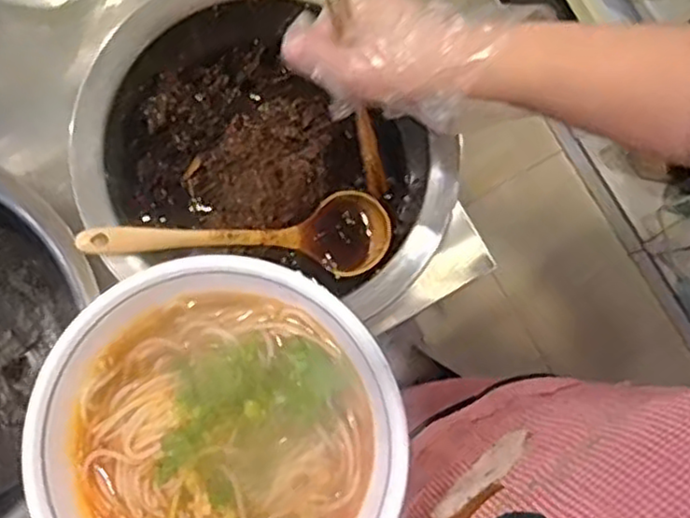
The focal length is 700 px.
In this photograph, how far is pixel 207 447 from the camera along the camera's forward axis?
378 millimetres

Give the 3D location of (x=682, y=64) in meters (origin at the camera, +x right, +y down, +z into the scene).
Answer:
(0.173, -0.100, 0.371)

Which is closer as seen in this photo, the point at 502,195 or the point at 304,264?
the point at 304,264

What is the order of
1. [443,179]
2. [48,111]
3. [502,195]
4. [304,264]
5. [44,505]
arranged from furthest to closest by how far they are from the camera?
[502,195] → [48,111] → [304,264] → [443,179] → [44,505]

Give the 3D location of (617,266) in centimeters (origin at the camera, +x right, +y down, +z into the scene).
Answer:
(55.7, 1.6, 147.2)

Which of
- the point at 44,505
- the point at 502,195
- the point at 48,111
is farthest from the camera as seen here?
the point at 502,195

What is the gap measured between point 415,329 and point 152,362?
1056mm

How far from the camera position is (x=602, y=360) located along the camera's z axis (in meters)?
1.467

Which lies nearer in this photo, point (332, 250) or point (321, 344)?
point (321, 344)

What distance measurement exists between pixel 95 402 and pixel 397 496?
175 millimetres

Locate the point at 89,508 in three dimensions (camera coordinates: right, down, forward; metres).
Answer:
(-0.141, 0.137, 0.378)

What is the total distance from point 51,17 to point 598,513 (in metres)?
0.641

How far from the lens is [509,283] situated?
1.461 metres

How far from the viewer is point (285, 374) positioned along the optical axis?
0.388 meters

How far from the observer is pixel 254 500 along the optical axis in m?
0.383

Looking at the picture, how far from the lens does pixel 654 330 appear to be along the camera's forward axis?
4.787ft

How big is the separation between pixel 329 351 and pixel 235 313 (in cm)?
5.8

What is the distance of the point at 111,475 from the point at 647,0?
1.089m

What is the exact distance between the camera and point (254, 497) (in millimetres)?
383

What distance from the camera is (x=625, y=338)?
57.42 inches

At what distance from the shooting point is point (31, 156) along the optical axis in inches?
28.02

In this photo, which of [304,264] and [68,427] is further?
[304,264]

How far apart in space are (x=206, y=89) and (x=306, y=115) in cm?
9.1
